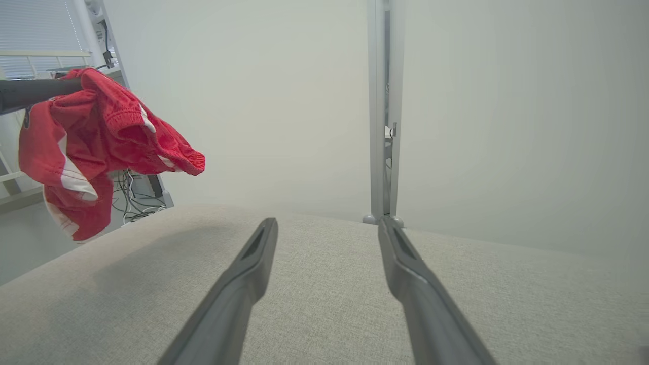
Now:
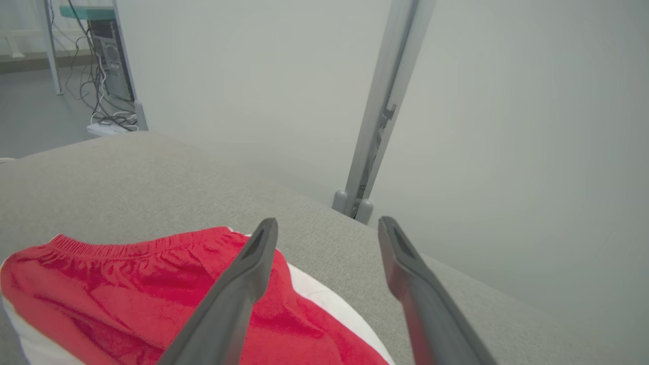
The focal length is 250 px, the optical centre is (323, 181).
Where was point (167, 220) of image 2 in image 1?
[225, 259]
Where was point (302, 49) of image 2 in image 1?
[302, 102]
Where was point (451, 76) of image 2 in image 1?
[436, 82]
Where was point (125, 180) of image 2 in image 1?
[178, 239]
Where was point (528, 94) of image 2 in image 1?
[508, 73]
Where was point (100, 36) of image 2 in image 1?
hidden
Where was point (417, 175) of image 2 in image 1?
[437, 177]
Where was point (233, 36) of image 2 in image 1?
[241, 110]
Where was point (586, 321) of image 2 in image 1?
out of view
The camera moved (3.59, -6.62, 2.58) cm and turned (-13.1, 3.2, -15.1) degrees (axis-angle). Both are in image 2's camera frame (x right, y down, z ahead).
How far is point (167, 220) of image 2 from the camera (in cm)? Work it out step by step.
In image 1: (225, 259)
Lens distortion: small
Corrected for the turn = (225, 259) rotated by (13.1, -3.2, 15.1) degrees = (203, 172)
Shift in y = 172 - 220 = -48 px
Pixels from centre = 172 - 181 = -9 px
Depth = (focal length * move down - pixels from centre * move ahead) / shift = (250 * (-6.62) - (-9) * 2.58) / (-48) = (-1655 - (-23.22)) / (-48) = -1631.78 / (-48) = 34.0 cm
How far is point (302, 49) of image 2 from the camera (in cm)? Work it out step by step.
In image 1: (302, 102)
Lens distortion: small
Corrected for the turn = (302, 102) rotated by (13.1, -3.2, 15.1) degrees = (317, 28)
Shift in y = 28 - 49 = -21 px
Pixels from centre = 28 - 181 = -153 px
Depth = (focal length * move down - pixels from centre * move ahead) / shift = (250 * (-6.62) - (-153) * 2.58) / (-21) = (-1655 - (-394.74)) / (-21) = -1260.26 / (-21) = 60.0 cm
